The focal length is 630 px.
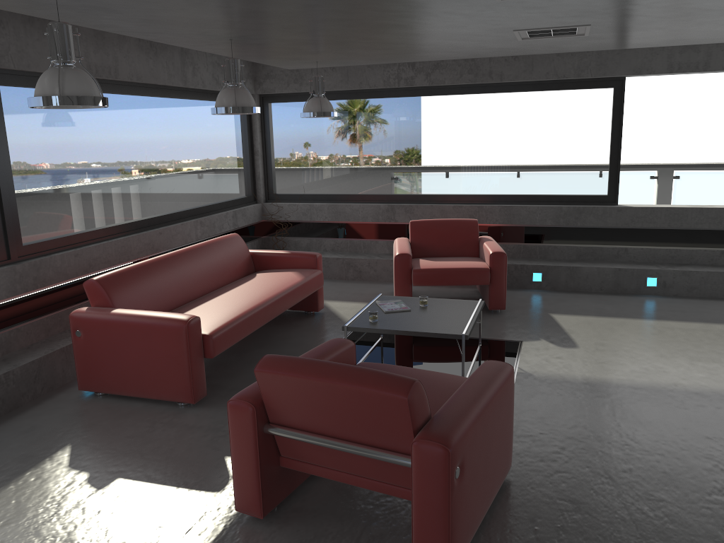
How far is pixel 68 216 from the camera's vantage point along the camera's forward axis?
5626 mm

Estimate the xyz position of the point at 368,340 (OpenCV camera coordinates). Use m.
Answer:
(0.06, 0.65, 5.90)

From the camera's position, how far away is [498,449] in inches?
125

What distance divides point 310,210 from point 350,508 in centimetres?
584

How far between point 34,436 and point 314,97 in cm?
413

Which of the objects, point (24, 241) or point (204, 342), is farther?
point (24, 241)

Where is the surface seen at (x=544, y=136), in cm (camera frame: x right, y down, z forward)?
(225, -167, 773)

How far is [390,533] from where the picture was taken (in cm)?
305

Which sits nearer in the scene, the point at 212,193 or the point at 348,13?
the point at 348,13

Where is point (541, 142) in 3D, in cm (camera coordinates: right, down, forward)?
(223, -160, 776)

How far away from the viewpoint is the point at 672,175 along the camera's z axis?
9.34m

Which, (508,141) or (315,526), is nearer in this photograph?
(315,526)

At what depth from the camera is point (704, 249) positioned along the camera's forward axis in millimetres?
7291

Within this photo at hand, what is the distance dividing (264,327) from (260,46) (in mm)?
2706

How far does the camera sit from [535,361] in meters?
5.24

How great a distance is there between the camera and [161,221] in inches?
269

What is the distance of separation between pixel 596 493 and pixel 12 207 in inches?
184

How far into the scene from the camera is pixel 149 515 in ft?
10.7

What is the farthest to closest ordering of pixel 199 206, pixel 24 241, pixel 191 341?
pixel 199 206, pixel 24 241, pixel 191 341

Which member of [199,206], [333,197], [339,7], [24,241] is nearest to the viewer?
[339,7]

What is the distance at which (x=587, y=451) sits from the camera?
3.77m

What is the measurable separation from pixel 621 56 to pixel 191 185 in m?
5.18

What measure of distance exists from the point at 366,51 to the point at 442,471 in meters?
4.36
